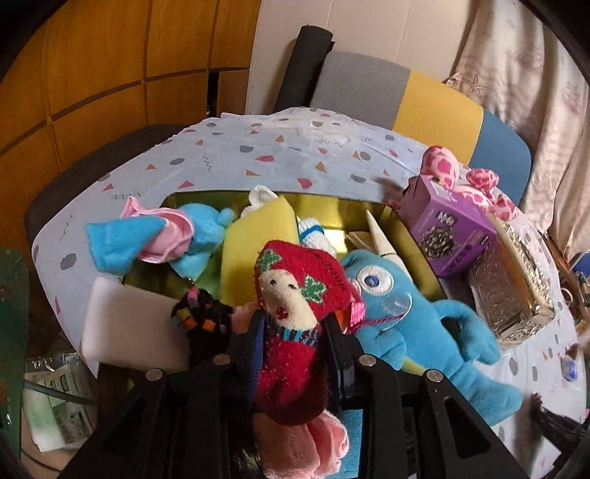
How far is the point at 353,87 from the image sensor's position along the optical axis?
0.746 metres

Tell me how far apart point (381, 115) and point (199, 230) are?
0.933 metres

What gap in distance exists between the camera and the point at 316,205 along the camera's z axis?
26.5cm

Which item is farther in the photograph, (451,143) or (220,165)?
(451,143)

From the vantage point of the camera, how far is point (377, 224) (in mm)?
278

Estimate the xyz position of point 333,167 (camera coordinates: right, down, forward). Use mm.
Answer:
(79, -174, 412)

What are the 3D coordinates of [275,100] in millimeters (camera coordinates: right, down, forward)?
(-105, -945, 1129)

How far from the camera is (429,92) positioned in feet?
2.076

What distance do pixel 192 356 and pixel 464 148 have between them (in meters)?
1.108

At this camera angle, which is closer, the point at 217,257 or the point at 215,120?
the point at 217,257

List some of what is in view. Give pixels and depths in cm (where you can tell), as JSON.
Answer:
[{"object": "blue plush monster", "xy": [406, 321], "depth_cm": 13.5}, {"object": "red sock doll", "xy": [299, 324], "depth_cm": 9.3}, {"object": "yellow sponge", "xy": [254, 247]}, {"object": "pink plush", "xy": [313, 442]}, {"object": "gold tray", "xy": [332, 210], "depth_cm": 27.1}, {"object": "white foam block", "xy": [129, 328], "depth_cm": 11.0}]

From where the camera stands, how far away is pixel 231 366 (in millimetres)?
72

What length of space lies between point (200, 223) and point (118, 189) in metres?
0.275

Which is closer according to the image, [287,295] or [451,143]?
[287,295]

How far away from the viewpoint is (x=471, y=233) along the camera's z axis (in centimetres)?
20.9

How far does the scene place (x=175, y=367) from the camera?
117 millimetres

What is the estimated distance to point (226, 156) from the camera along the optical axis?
398 millimetres

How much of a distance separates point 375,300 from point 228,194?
0.188 metres
